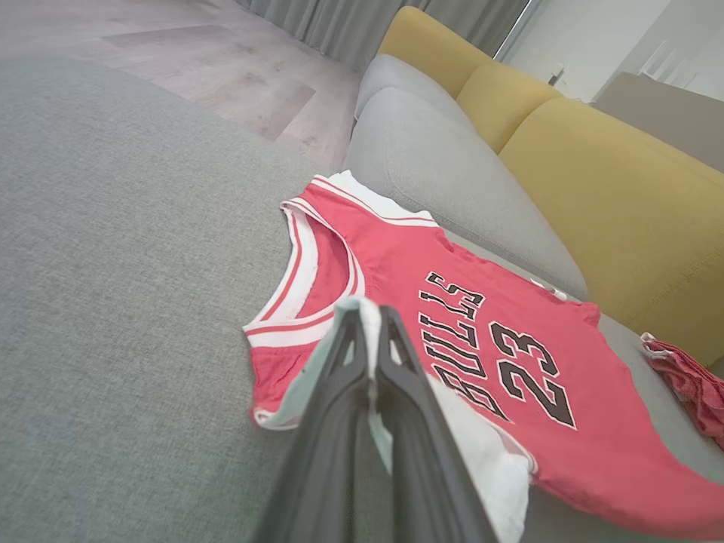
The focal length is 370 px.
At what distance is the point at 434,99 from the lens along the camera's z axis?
180.9 cm

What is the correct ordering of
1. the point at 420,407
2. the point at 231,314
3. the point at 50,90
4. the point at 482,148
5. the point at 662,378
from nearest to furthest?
the point at 420,407
the point at 231,314
the point at 50,90
the point at 662,378
the point at 482,148

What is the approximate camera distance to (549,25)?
2.53 m

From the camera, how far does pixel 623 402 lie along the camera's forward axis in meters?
0.35

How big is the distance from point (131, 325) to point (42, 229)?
0.269 ft

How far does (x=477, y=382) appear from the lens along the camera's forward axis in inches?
11.07

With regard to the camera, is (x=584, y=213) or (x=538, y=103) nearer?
(x=584, y=213)

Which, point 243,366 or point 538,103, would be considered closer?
point 243,366

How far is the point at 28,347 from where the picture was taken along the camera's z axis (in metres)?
0.17

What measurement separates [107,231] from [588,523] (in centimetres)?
38.0

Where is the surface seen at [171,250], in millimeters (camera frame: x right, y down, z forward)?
(-124, -13, 241)

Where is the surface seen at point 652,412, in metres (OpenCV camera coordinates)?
(0.333, 0.161, 0.395)

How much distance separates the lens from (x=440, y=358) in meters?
0.28

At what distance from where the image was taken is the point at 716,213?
0.69 m

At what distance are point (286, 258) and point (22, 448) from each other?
0.607 feet

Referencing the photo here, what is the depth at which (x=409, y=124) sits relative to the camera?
3.421 ft

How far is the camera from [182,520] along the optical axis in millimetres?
150

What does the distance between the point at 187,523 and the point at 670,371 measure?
59.9cm

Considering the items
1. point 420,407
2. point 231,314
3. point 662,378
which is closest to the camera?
point 420,407

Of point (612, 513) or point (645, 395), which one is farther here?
point (645, 395)

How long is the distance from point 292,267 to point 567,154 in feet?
4.03

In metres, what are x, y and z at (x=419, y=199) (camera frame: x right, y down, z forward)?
(0.108, -0.133, 0.686)

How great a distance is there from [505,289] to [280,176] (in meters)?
0.28
